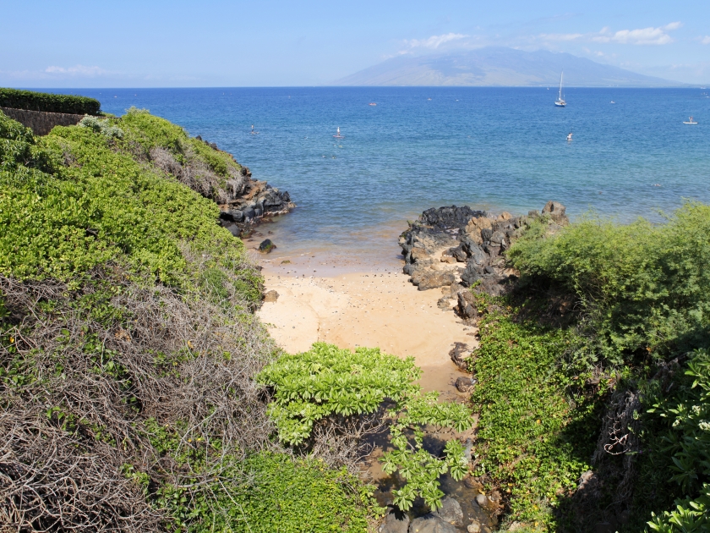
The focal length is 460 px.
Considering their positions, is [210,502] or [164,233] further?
[164,233]

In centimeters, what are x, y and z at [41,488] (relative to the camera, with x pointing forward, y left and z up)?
(637, 434, -308)

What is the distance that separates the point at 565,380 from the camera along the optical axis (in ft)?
36.1

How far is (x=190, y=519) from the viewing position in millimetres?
7465

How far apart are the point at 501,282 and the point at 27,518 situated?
15590 mm

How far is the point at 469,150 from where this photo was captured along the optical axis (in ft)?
184

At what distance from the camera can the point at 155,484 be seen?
7570 millimetres

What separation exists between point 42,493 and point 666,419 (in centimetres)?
971

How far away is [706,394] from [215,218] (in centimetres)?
1819

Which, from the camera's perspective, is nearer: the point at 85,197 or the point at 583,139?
the point at 85,197

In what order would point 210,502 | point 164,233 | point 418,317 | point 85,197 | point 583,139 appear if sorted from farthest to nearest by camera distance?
point 583,139 → point 418,317 → point 164,233 → point 85,197 → point 210,502

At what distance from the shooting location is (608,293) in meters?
12.1

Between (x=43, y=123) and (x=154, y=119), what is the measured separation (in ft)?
20.2

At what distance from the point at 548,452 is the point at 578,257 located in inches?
226

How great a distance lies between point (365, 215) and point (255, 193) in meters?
8.66

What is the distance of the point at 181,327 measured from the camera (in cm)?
920

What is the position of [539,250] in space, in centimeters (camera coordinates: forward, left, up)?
(1516, -610, 54)

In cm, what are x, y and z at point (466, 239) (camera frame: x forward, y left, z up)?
(2309, -563, 138)

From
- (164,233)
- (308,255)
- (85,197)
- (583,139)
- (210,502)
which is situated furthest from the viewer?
(583,139)

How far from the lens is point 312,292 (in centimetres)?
1928

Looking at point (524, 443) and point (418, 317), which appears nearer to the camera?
point (524, 443)

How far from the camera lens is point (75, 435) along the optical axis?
6914mm

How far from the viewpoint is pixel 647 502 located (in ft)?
24.9
